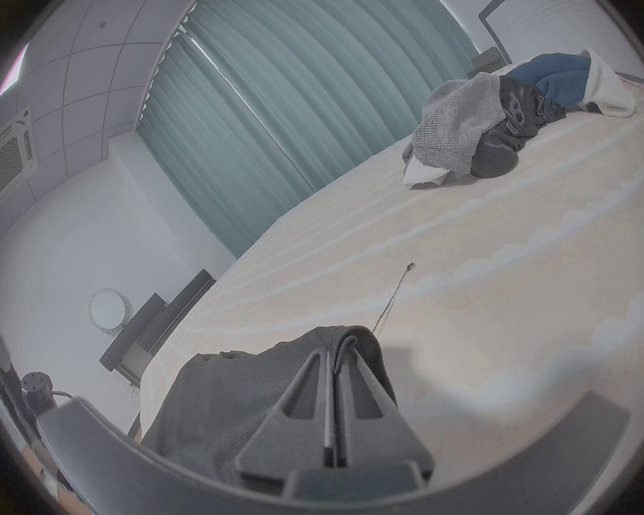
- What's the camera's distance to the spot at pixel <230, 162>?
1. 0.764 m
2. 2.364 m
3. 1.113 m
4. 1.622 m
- 4
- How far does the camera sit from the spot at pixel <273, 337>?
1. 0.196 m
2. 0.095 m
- 1
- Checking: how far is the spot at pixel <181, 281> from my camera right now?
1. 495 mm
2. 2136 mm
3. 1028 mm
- 2
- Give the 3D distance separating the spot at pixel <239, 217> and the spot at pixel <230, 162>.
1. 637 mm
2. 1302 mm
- 1
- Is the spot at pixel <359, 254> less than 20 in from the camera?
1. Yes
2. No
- 1
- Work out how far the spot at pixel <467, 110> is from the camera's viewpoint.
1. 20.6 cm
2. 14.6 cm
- 2
